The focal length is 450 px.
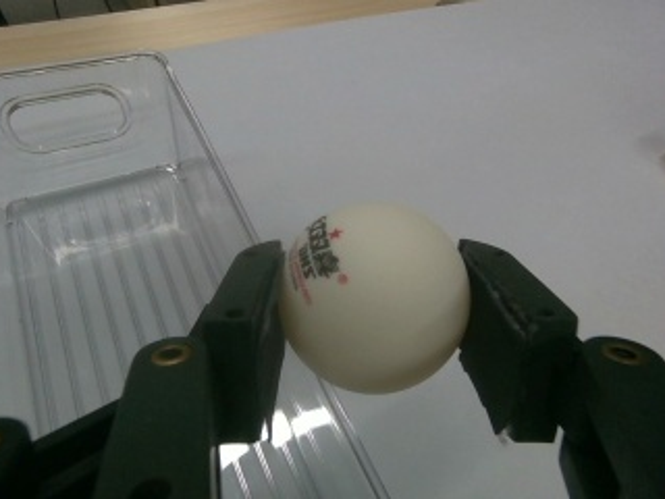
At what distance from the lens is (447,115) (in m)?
0.335

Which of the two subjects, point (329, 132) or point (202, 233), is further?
point (329, 132)

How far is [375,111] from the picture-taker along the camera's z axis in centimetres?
32.6

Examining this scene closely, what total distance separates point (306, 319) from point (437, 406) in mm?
152

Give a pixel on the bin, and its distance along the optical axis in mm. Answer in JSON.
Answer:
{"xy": [42, 258], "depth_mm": 224}

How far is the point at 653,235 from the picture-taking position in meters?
0.289

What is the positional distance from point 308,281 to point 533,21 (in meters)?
0.473

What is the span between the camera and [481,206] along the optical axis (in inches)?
11.24

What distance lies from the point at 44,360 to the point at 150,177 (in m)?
0.115

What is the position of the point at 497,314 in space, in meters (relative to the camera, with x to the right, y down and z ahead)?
(0.025, 0.010, 0.069)

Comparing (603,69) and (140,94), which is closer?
(140,94)

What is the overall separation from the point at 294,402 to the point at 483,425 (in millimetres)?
86

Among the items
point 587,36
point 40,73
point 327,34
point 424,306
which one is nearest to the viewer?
point 424,306

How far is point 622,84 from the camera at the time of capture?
1.289 ft

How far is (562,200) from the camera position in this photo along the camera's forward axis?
11.74 inches

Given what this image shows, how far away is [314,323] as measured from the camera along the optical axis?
0.076m

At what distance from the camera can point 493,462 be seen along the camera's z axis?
0.642 ft

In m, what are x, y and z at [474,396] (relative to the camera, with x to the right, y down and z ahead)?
(0.067, 0.069, 0.212)
